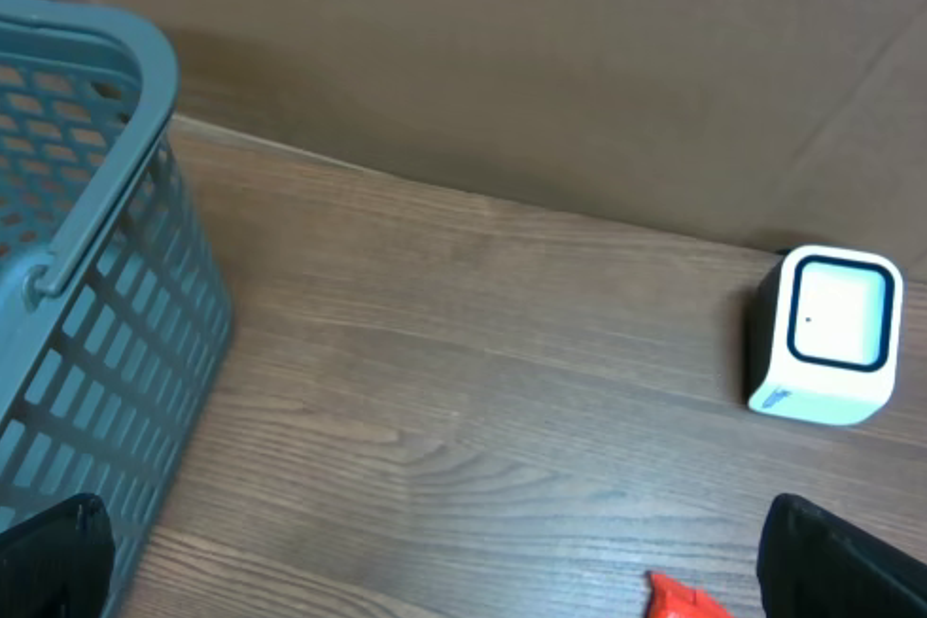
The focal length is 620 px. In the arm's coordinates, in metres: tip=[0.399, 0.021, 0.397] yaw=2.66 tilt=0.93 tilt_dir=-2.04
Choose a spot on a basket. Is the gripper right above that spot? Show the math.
Basket: at (27, 301)
Going straight down, the gripper lands at: (426, 607)
Error right in the picture ≈ -0.177 m
Error up in the picture ≈ 0.113 m
Picture right, in the arm's axes = (cos(yaw), sin(yaw)) = (cos(2.66), sin(2.66)) = (-0.886, 0.463)
Picture up, in the arm's axes = (-sin(yaw), cos(yaw)) = (-0.463, -0.886)
Move = error right * picture right + error up * picture up = -0.177 * (-0.886, 0.463) + 0.113 * (-0.463, -0.886) = (0.105, -0.182) m
New position = tip + move = (0.399, 0.021) + (0.105, -0.182) = (0.504, -0.161) m
Distance to move = sqrt(0.105^2 + (-0.182)^2) = 0.210 m
Lined up (within 0.02 m)? 0.210 >= 0.02, so no
